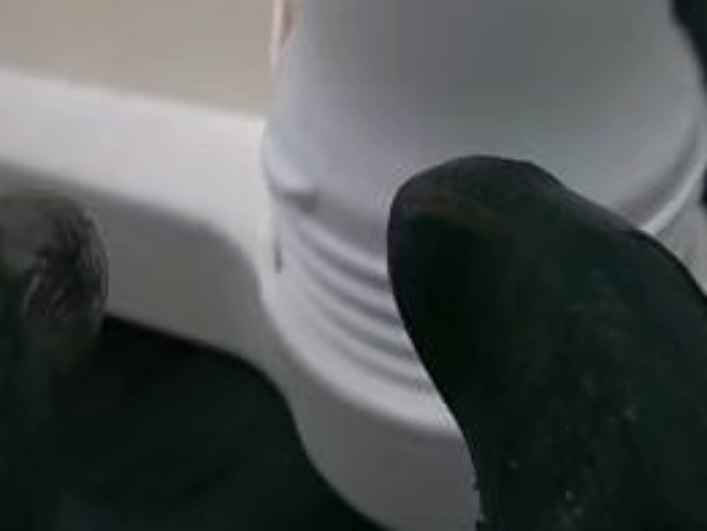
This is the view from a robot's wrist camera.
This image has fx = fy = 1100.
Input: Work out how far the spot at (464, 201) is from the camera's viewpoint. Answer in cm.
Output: 9.2
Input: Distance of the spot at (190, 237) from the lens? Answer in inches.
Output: 6.6
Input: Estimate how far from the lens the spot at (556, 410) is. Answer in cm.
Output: 7.5
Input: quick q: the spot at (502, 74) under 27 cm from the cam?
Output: Yep.
